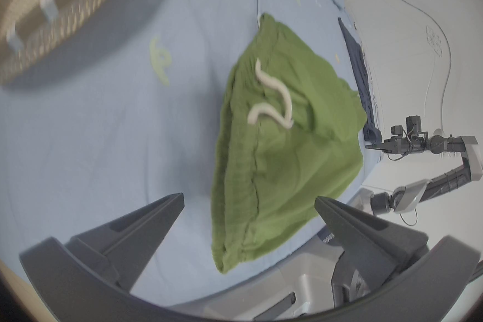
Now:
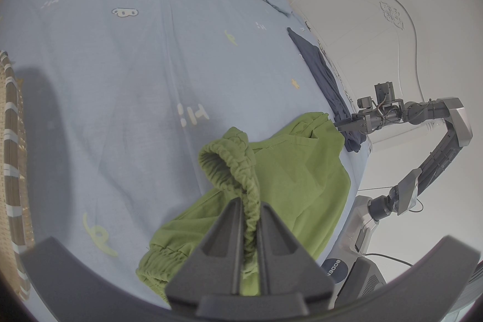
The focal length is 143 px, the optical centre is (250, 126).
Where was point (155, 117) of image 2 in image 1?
[243, 10]
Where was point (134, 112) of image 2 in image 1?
[229, 0]
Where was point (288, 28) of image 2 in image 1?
[339, 18]
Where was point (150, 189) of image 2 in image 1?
[226, 48]
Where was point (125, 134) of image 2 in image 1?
[219, 8]
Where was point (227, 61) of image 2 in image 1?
[293, 10]
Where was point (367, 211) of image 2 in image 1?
[369, 202]
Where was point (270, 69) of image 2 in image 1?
[322, 35]
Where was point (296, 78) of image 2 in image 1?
[339, 55]
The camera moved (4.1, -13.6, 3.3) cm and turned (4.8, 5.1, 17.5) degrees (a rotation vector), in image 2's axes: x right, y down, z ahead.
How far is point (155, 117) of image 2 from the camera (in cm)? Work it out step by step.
Same point in image 1: (243, 10)
Lens distortion: too large to triangulate
Depth by eye ≈ 15.9 cm
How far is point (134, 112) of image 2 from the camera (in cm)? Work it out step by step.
Same point in image 1: (229, 0)
Lens distortion: too large to triangulate
Depth by eye ≈ 14.4 cm
